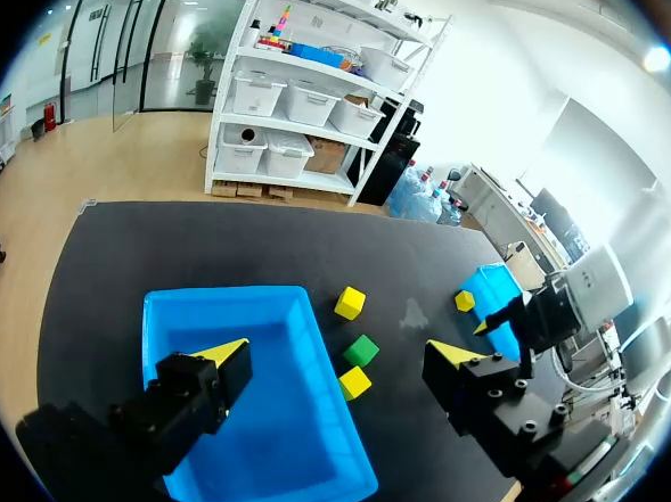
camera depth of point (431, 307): 415 millimetres
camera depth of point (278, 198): 1639 millimetres
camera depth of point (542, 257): 1991 millimetres
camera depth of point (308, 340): 237 millimetres
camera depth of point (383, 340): 329 millimetres
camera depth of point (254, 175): 1431 millimetres
